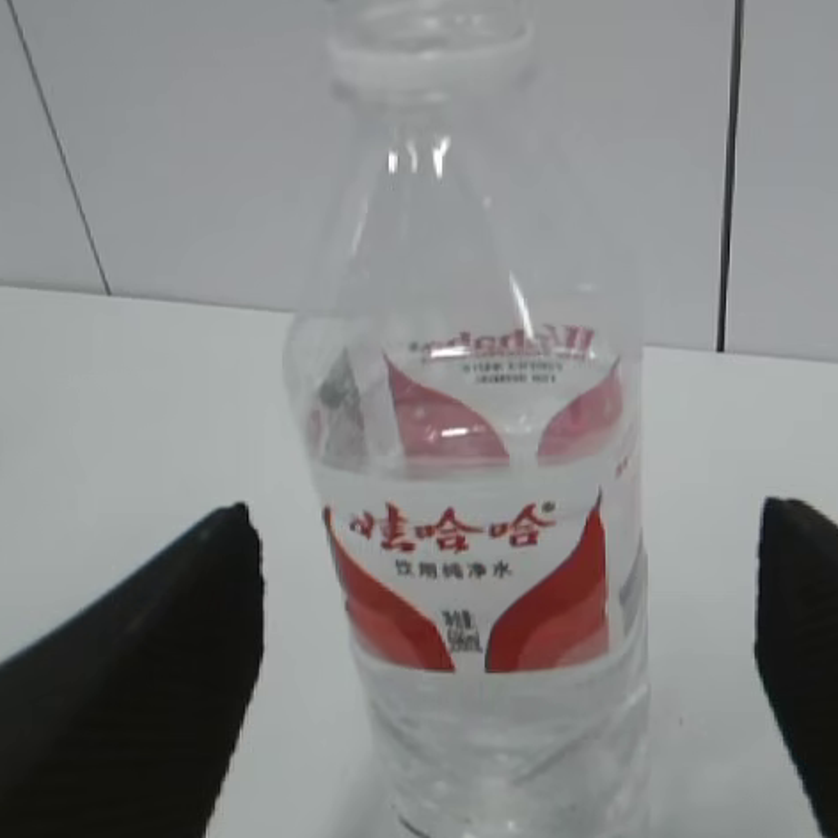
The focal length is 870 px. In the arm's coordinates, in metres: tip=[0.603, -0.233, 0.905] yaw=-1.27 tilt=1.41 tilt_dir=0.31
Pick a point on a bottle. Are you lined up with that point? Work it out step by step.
Bottle: at (476, 521)
Spot straight below the gripper: below the image
Offset right in the image ≈ -0.004 m
Offset up in the image ≈ 0.021 m
Image right, in the arm's axes = (cos(yaw), sin(yaw)) = (cos(-1.27), sin(-1.27)) = (0.296, -0.955)
Image up, in the arm's axes = (-sin(yaw), cos(yaw)) = (0.955, 0.296)
Move = offset right · image right + offset up · image up = -0.004 · (0.296, -0.955) + 0.021 · (0.955, 0.296) = (0.019, 0.010) m
Target = tip + move = (0.603, -0.233) + (0.019, 0.010) = (0.622, -0.223) m
Length of the move = √(0.019² + 0.010²) = 0.021 m
Lined up (within 0.02 m)? 0.021 ≥ 0.02, so no
